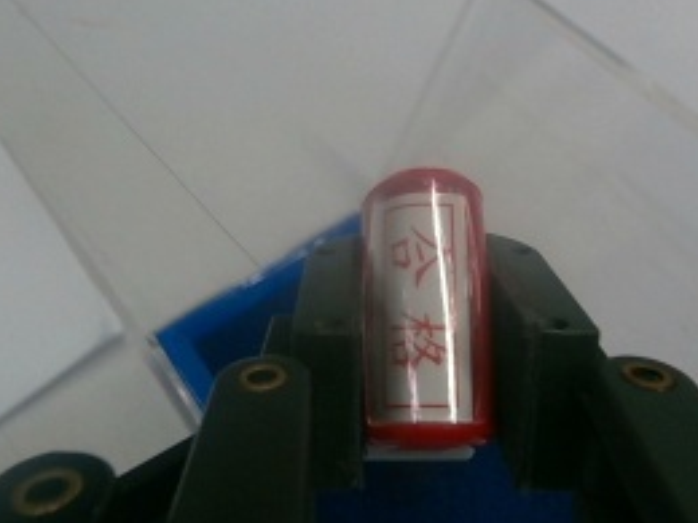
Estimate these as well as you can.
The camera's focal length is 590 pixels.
Prompt: Need depth of the surface at column 551, row 293 from the camera.
Response: Approximately 8.4 centimetres.

Prompt: Give me the depth of the surface at column 672, row 422.
Response: Approximately 6.1 centimetres.

Prompt: What's the depth of the surface at column 624, row 320 in this frame?
Response: Approximately 19.8 centimetres.

Prompt: Guess how far the surface at column 103, row 323 is from the lens.
Response: Approximately 18.9 centimetres.

